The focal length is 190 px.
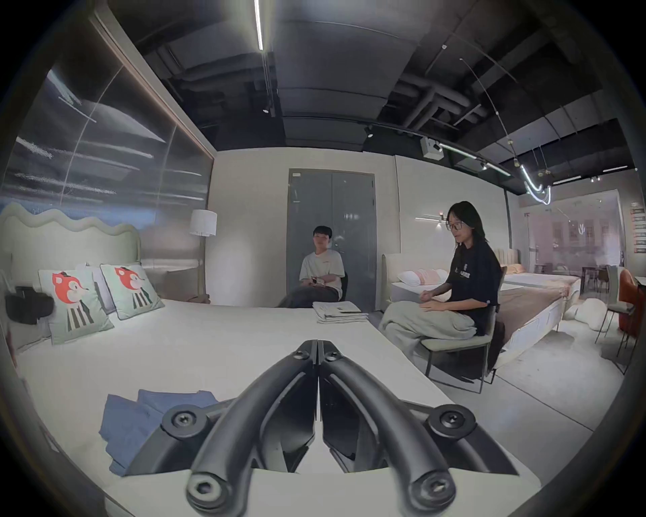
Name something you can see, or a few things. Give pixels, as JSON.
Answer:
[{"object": "shirt", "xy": [133, 419]}]

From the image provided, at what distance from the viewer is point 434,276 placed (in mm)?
2514

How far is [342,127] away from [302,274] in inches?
85.99

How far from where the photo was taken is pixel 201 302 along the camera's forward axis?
165.4cm

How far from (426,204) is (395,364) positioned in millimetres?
3302

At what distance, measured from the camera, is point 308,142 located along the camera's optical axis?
279.6 cm

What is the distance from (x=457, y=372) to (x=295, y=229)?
2708 millimetres

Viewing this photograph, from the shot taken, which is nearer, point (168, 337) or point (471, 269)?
point (168, 337)

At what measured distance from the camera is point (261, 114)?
2812 mm

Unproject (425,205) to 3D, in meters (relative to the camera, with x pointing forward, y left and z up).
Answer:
(3.093, -1.883, 0.995)

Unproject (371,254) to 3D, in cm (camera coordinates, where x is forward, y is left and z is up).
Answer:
(303.0, -79.3, 7.9)

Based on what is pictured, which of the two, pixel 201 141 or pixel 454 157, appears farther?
pixel 454 157

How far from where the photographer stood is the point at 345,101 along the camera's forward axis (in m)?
1.798

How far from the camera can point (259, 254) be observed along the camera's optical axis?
283.9 centimetres

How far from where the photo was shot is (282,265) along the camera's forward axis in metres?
2.878

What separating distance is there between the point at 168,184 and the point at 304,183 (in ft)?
6.577

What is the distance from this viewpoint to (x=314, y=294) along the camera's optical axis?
1.635 m

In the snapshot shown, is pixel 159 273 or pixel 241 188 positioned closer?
pixel 159 273
